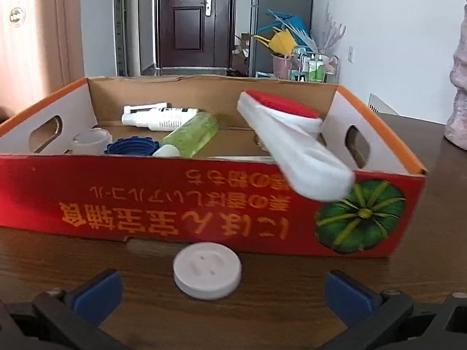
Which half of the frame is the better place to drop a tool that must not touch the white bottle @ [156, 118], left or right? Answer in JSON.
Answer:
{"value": "right"}
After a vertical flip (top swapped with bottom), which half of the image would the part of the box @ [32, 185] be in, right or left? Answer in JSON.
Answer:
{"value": "left"}
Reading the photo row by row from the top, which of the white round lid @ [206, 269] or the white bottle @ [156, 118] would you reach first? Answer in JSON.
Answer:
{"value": "the white bottle"}
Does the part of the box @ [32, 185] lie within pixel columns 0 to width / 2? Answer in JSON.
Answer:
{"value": "yes"}
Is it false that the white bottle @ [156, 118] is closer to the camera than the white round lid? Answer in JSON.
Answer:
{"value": "yes"}
